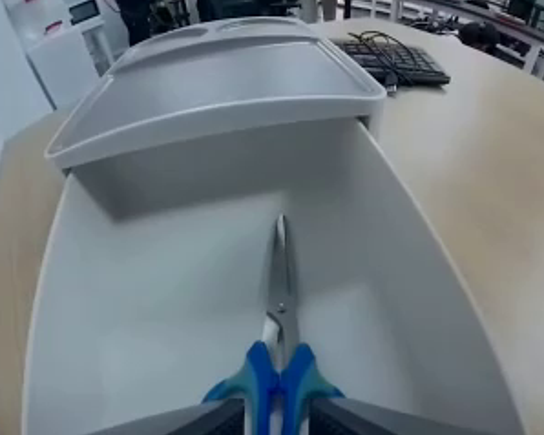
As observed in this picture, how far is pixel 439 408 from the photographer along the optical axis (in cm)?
9.7

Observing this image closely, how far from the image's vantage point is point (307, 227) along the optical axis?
6.83 inches

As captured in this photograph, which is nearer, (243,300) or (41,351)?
(41,351)

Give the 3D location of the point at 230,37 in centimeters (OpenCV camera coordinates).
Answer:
(-3.6, -16.0, 22.9)

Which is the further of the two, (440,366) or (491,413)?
(440,366)

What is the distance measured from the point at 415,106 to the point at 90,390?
40.2 centimetres

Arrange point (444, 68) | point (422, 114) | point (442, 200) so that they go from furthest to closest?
point (444, 68) → point (422, 114) → point (442, 200)

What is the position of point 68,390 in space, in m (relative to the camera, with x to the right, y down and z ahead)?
(-0.088, 0.070, 0.088)

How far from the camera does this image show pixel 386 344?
4.95 inches

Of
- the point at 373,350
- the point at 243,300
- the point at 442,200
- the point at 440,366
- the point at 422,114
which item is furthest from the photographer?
the point at 422,114

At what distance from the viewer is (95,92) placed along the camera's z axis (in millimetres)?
188

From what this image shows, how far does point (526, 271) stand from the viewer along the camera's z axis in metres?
0.152

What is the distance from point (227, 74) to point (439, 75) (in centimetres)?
33.0

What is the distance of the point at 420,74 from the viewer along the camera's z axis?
0.347 m

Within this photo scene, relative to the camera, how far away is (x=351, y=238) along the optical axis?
159 millimetres

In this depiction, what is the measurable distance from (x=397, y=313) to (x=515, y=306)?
0.094m

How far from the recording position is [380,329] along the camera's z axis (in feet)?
0.428

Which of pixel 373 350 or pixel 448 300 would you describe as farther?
pixel 373 350

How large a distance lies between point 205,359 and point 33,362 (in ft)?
0.256

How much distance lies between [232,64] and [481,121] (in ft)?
0.992

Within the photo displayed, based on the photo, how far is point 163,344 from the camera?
13.1 cm

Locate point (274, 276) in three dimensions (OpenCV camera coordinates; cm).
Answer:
(0.2, 3.3, 15.1)

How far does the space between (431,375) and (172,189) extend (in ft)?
0.578
